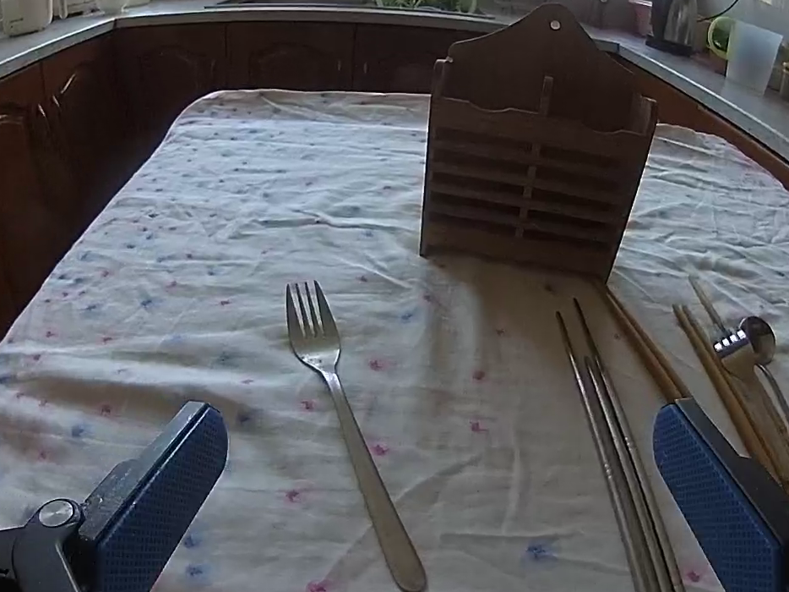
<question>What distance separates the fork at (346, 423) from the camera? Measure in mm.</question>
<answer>The camera is 242 millimeters from the fork at (346, 423).</answer>
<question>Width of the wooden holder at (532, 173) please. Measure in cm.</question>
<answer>Somewhere near 14.7 centimeters.</answer>
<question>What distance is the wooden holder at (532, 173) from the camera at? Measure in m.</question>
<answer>0.338 meters from the camera.</answer>
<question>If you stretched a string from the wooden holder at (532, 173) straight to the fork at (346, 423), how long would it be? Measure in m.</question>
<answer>Looks like 0.197 meters.</answer>
